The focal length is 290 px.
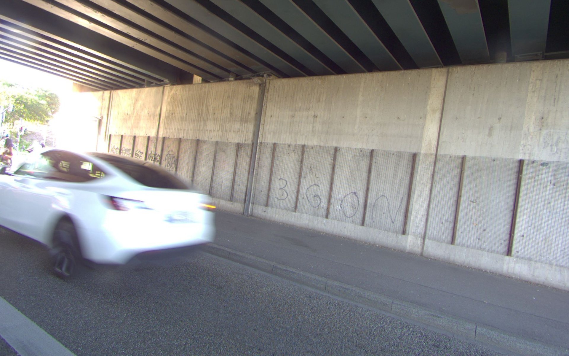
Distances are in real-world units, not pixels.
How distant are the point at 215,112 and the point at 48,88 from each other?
82.2m

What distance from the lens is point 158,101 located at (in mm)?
12833

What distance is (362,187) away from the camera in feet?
26.2

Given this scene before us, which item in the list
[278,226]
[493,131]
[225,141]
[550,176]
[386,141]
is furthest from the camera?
[225,141]

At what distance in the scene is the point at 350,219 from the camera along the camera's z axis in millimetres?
8078

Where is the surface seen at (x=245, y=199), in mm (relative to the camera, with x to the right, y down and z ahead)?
(-1389, 452, 9986)

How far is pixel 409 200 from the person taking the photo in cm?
728

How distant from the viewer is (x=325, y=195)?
8.50 m

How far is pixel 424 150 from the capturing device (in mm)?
7263

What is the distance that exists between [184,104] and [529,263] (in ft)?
39.1

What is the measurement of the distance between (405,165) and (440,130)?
1.13 metres

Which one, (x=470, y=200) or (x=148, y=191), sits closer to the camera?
(x=148, y=191)

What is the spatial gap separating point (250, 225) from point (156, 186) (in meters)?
4.82

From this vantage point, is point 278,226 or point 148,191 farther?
point 278,226

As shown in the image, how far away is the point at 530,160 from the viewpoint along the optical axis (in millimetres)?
6165

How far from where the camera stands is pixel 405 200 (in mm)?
7393

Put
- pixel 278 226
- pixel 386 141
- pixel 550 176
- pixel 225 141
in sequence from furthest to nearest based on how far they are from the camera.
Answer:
pixel 225 141 > pixel 278 226 > pixel 386 141 > pixel 550 176

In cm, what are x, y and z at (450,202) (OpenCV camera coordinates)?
(387, 37, 687)

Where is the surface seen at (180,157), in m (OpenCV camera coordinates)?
(-4.29, -1.13, 11.87)

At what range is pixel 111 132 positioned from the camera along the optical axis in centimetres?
1466

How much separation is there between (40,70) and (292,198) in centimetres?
1572

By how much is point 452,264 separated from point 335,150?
4.01m
